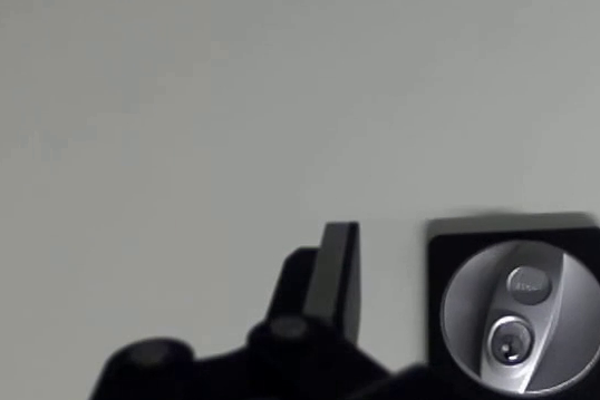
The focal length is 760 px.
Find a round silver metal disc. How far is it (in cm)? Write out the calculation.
Pixel: (526, 305)
Opposite edges: (500, 392), (549, 245)
Size in pixels = sqrt((549 - 500)^2 + (392 - 245)^2) = 155 px
Actual size ≈ 7.3 cm
Distance from the camera = focal length * actual size / size in pixels = 760 * 7.3 / 155 = 35.8 cm
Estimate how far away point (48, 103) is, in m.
0.454
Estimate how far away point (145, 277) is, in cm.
38.1
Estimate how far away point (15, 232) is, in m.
0.404
